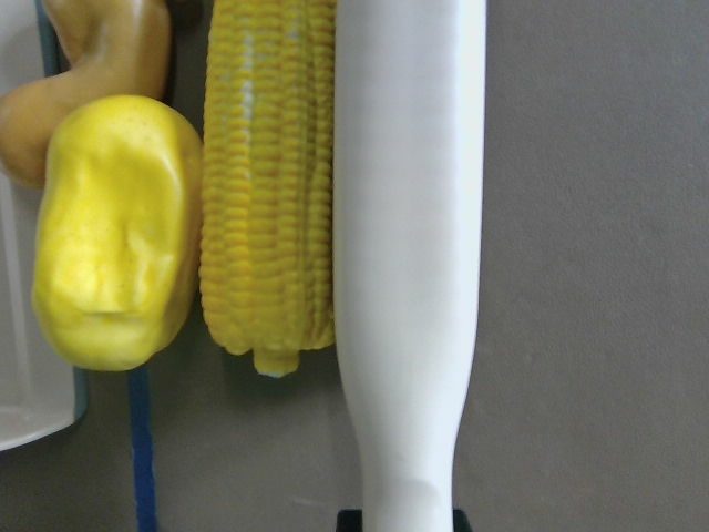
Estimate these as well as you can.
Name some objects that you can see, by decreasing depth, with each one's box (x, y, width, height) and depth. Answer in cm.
white plastic tray: [0, 0, 85, 451]; 23.1 cm
brown ginger root: [0, 0, 171, 188]; 18.8 cm
yellow bell pepper: [32, 95, 170, 275]; 16.5 cm
yellow corn cob: [201, 0, 135, 376]; 15.8 cm

